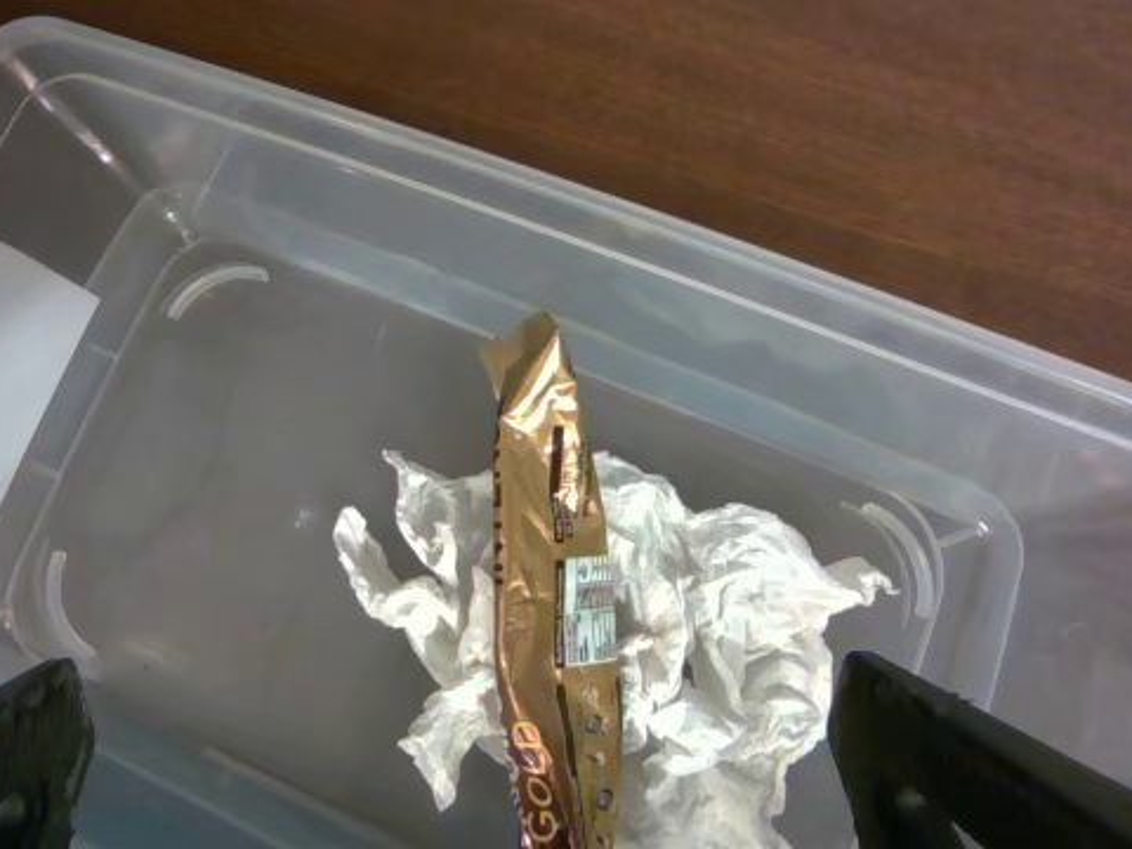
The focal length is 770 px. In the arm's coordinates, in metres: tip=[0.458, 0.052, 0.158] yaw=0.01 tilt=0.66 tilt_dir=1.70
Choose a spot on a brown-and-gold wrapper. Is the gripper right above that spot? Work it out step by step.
Brown-and-gold wrapper: pixel (555, 616)
Where the gripper would land: (499, 636)
Error right in the picture ~ 0.015 m
Error up in the picture ~ 0.006 m
Picture right, in the arm's axes = (cos(yaw), sin(yaw)) = (cos(0.01), sin(0.01)) = (1.000, 0.010)
Picture up, in the arm's axes = (-sin(yaw), cos(yaw)) = (-0.010, 1.000)
Move = error right * picture right + error up * picture up = 0.015 * (1.000, 0.010) + 0.006 * (-0.010, 1.000) = (0.015, 0.006) m
Goal = tip + move = (0.458, 0.052) + (0.015, 0.006) = (0.473, 0.058) m
Distance to move = sqrt(0.015**2 + 0.006**2) = 0.016 m
Lined up (within 0.02 m)? 0.016 < 0.02, so yes
